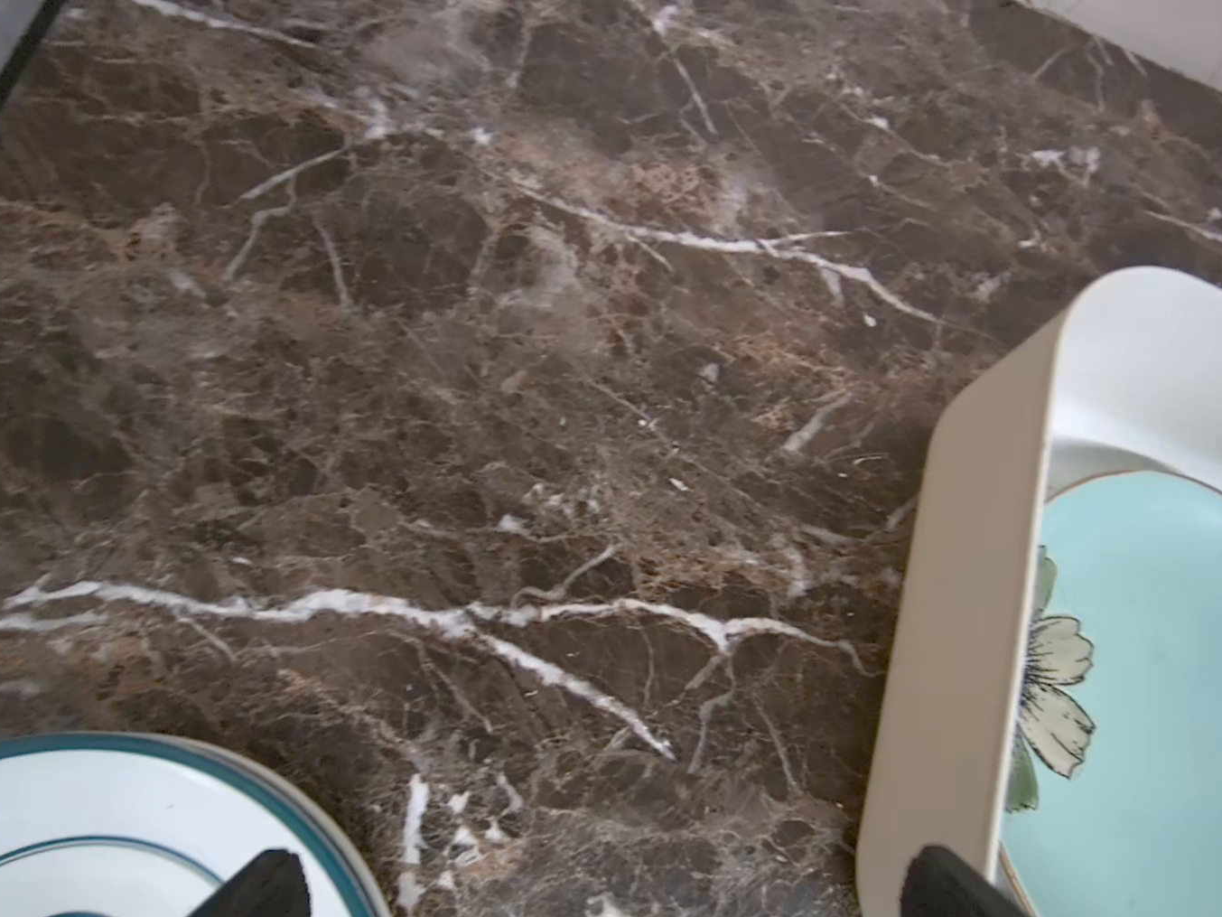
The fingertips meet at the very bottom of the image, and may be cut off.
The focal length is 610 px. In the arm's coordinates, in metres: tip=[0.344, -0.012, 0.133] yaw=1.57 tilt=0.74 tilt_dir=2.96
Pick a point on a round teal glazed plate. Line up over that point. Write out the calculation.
Round teal glazed plate: at (1201, 833)
Going straight down, the gripper lands at: (537, 792)
Gap right in the picture ≈ 0.269 m
Gap up in the picture ≈ -0.021 m
Picture right, in the arm's axes = (cos(yaw), sin(yaw)) = (cos(1.57), sin(1.57)) = (0.001, 1.000)
Picture up, in the arm's axes = (-sin(yaw), cos(yaw)) = (-1.000, 0.001)
Move = gap right × picture right + gap up × picture up = 0.269 × (0.001, 1.000) + (-0.021) × (-1.000, 0.001) = (0.021, 0.269) m
New position = tip + move = (0.344, -0.012) + (0.021, 0.269) = (0.365, 0.257) m
Length of the move = √(0.021² + 0.269²) = 0.270 m
Lined up to begin with (within 0.02 m)? 0.270 ≥ 0.02, so no
